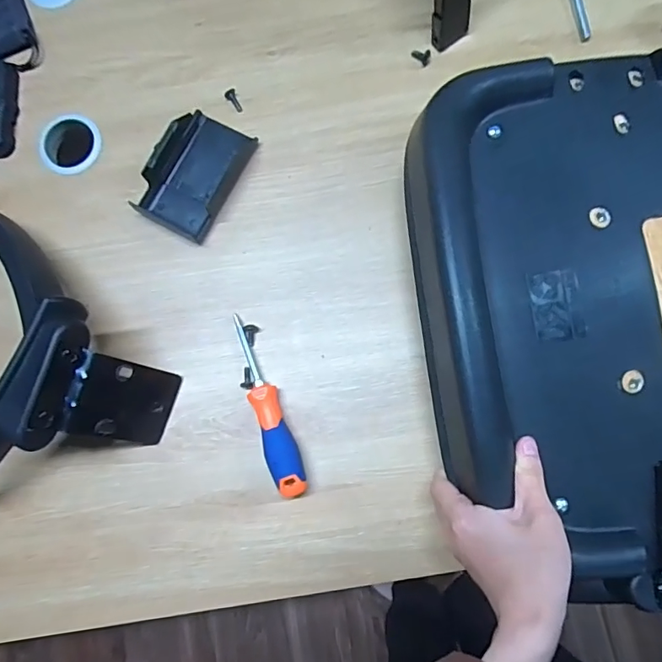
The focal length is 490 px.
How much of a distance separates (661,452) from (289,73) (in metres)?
0.51

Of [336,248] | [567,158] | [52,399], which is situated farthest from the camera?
[336,248]

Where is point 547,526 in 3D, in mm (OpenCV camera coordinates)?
(155, 140, 344)

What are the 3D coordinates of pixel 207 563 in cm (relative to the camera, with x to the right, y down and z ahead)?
(-12.0, 22.7, 46.3)

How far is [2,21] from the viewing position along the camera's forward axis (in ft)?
1.83

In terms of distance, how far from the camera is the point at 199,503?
47.1cm

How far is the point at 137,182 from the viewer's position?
1.764 ft

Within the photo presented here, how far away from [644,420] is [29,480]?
0.56 meters

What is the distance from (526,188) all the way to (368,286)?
0.17 metres

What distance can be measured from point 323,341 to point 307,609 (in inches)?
38.22

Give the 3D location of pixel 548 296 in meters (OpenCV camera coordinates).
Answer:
(0.178, -0.028, 0.405)

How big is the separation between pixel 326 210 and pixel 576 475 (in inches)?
13.32

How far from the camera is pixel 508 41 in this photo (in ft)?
1.79

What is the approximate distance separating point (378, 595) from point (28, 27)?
4.154 feet

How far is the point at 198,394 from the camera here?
0.49m

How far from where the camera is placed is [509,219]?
42.3 cm

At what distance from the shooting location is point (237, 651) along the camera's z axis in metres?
1.16

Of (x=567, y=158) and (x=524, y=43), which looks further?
(x=524, y=43)

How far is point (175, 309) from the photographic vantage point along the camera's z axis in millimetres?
505

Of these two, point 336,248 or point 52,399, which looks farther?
point 336,248

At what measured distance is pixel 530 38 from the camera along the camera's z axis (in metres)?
0.55

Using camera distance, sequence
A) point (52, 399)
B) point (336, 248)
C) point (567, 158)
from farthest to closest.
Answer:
point (336, 248) > point (567, 158) > point (52, 399)

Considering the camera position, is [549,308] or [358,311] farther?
[358,311]
